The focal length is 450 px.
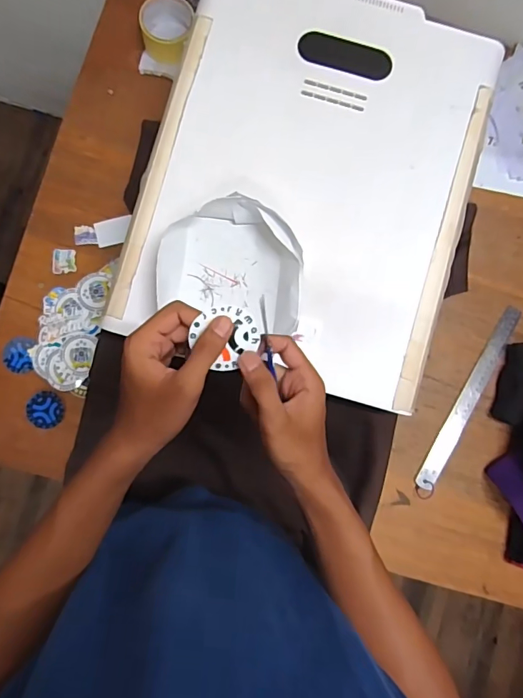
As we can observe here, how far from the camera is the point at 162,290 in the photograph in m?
0.537

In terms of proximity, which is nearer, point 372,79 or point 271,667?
point 271,667

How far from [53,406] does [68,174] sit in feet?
1.215

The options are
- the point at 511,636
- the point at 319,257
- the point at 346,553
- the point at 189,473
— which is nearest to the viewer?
the point at 346,553

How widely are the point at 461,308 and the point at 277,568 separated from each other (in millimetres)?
518

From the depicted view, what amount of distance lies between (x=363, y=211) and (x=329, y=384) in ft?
0.723

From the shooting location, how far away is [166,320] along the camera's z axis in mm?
366

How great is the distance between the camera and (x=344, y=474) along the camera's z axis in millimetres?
664

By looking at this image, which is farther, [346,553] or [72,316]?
[72,316]

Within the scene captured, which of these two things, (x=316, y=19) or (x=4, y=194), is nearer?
(x=316, y=19)

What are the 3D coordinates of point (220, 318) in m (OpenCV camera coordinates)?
(-0.033, -0.024, 0.361)

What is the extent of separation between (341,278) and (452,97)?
0.896ft

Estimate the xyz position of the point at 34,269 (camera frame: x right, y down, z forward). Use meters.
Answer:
(-0.360, -0.126, 0.696)

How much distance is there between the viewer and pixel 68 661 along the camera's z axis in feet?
0.925

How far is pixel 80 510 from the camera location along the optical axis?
35.1 cm

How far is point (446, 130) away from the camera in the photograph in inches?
22.64

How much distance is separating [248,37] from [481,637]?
5.723 ft

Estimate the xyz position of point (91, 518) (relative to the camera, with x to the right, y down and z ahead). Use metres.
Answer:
(-0.137, 0.136, 0.358)

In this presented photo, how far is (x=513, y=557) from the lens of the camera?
71.3 centimetres

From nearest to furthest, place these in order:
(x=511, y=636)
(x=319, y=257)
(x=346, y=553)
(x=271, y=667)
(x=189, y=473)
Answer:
(x=271, y=667)
(x=346, y=553)
(x=319, y=257)
(x=189, y=473)
(x=511, y=636)

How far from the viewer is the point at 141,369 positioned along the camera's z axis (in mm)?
352

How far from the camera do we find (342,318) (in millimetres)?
560

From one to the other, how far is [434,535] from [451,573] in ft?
0.197
